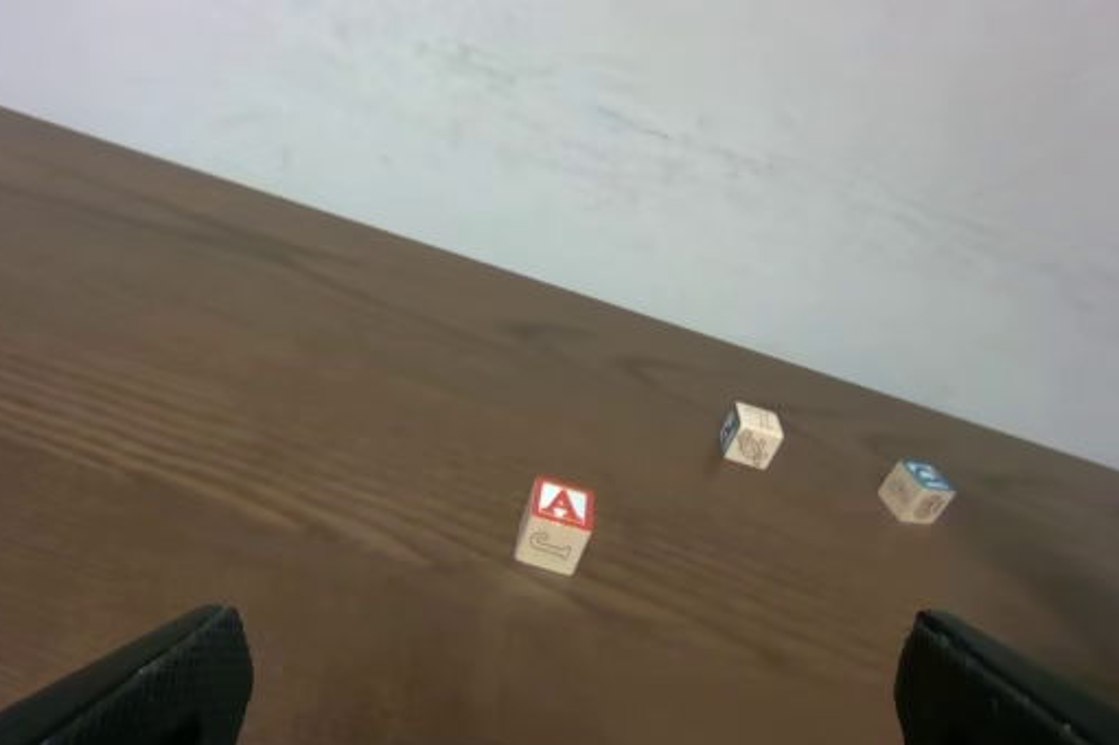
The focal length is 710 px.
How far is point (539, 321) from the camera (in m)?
0.553
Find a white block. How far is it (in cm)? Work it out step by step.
Location: (916, 491)
Endpoints: (894, 471), (939, 515)
Apparent size = √((939 - 894)² + (515 - 471)²) = 63 px
Actual size ≈ 4.1 cm
Depth = focal length × actual size / apparent size = 710 × 4.1 / 63 = 46.2 cm
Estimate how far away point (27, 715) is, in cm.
6.3
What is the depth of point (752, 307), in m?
0.644
